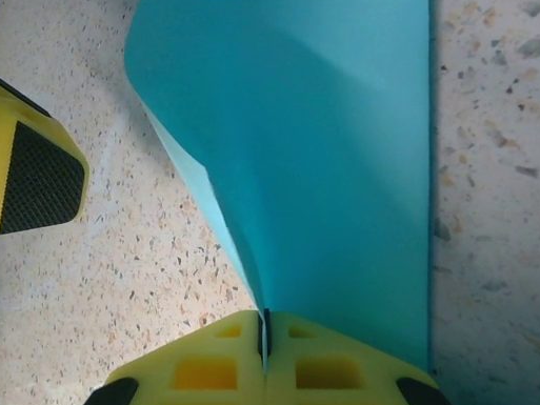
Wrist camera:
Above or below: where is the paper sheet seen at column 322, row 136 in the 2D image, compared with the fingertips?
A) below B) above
B) above
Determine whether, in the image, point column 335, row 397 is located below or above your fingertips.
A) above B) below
B) below
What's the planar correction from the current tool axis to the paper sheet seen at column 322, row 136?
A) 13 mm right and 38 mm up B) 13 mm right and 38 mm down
A) 13 mm right and 38 mm up
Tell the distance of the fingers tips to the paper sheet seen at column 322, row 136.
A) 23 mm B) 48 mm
B) 48 mm
